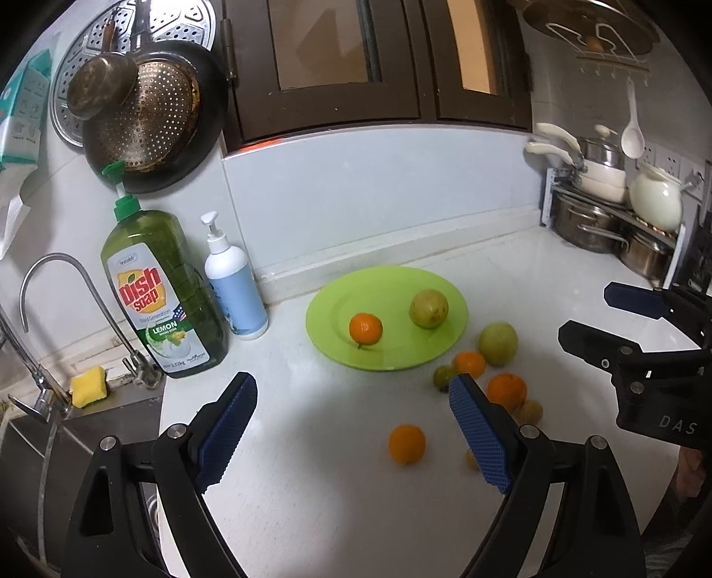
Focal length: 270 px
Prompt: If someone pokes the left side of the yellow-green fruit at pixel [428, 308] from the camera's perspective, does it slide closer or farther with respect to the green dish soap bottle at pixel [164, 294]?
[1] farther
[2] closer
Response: 1

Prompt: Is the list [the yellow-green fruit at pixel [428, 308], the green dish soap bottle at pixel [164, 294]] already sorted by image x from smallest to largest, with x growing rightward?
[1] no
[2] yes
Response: 1

